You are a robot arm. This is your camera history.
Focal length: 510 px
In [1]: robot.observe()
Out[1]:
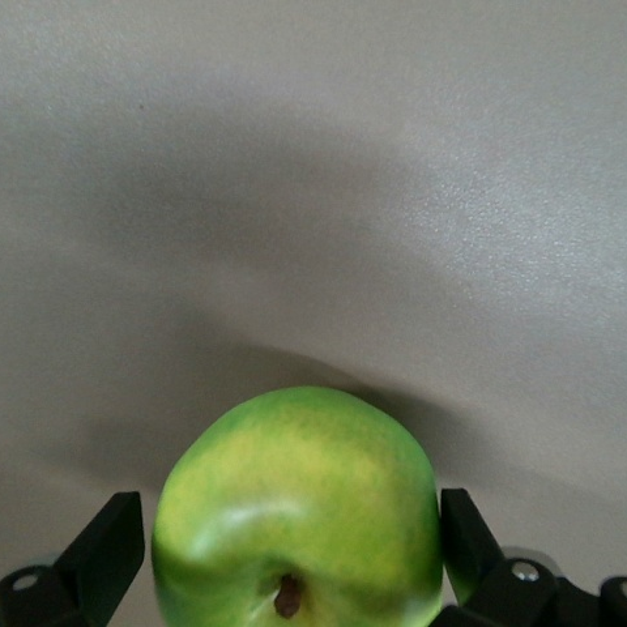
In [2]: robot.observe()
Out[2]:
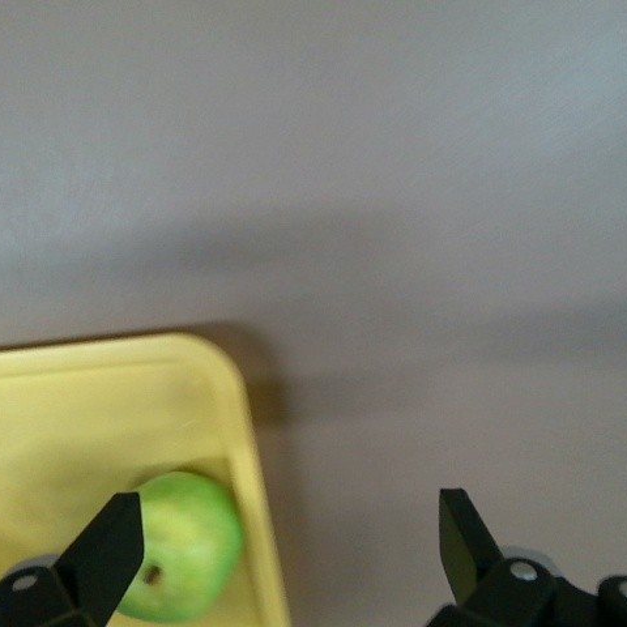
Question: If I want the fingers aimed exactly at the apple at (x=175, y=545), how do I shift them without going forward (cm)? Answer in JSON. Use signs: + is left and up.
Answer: {"left_cm": 6.9, "up_cm": -7.7}

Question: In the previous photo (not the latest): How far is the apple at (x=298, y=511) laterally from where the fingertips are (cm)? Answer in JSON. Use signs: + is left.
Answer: {"left_cm": -0.4}

